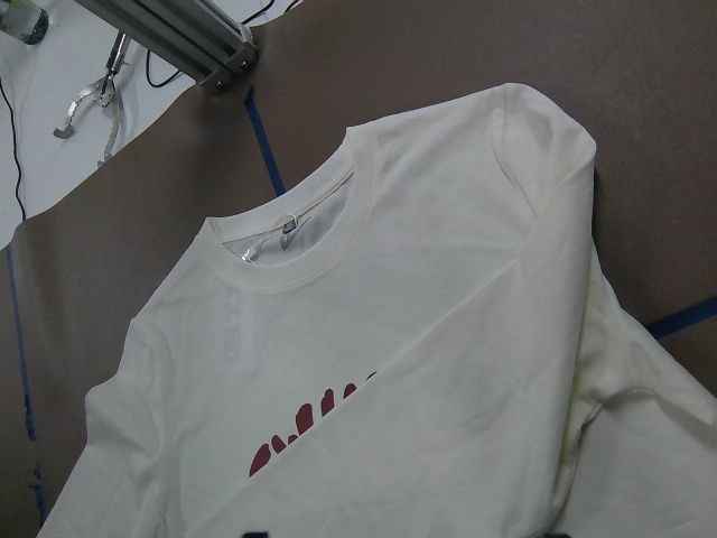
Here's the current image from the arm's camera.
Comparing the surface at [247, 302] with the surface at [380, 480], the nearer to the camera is the surface at [380, 480].
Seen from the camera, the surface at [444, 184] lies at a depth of 39.6 cm.
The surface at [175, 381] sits 49.1 cm from the camera.
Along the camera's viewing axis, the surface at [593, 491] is 30.6 cm out.
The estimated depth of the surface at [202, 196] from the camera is 51.6 cm.
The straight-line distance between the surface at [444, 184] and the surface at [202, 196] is 25.2 cm.
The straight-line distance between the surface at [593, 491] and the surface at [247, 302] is 30.6 cm.
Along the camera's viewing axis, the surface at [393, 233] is 40.9 cm out.
